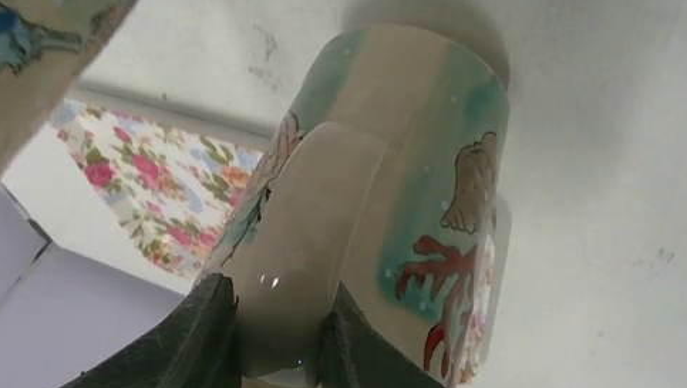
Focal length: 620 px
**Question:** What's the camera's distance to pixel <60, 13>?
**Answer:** 17.1 centimeters

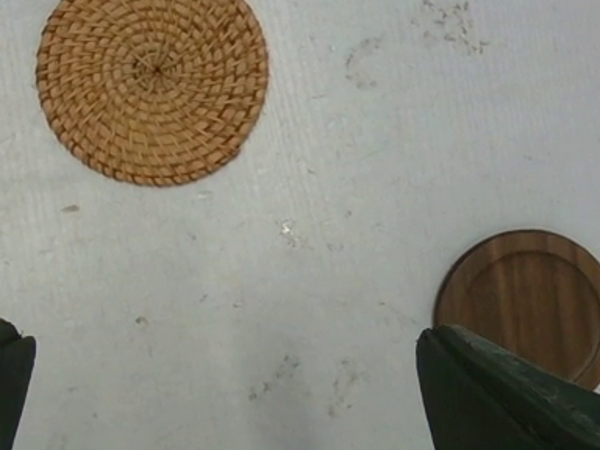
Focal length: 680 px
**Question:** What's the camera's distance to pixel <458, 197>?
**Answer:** 33.5 centimeters

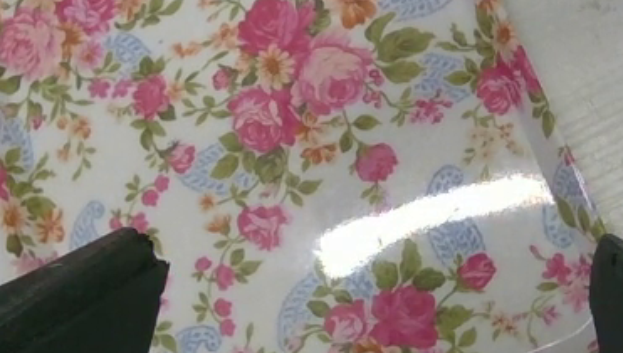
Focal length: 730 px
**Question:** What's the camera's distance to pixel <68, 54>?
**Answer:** 32.1 centimeters

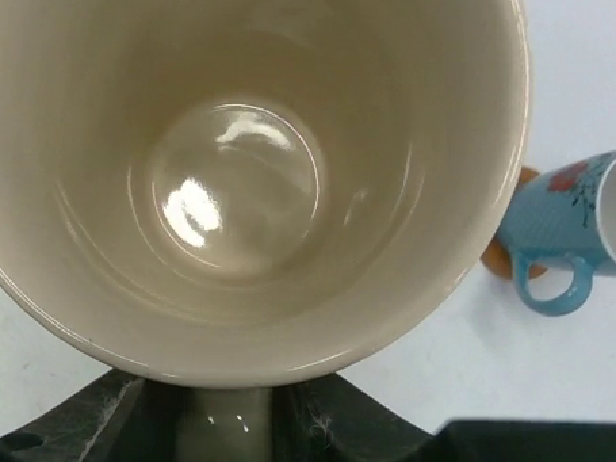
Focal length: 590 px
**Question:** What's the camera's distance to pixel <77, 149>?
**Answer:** 12.3 centimeters

